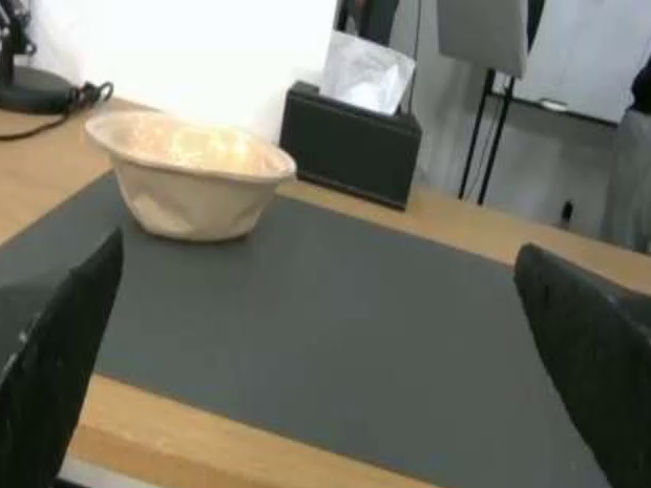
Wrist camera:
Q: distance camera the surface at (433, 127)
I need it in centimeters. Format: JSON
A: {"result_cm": 304.3}
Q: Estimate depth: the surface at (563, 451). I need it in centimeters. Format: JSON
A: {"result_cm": 39.0}
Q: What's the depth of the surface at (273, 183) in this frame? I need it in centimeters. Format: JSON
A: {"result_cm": 49.9}
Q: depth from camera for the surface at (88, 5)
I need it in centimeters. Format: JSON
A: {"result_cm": 87.0}
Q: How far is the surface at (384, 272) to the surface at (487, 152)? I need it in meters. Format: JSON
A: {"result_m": 2.578}
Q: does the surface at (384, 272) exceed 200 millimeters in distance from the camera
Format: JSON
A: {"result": true}
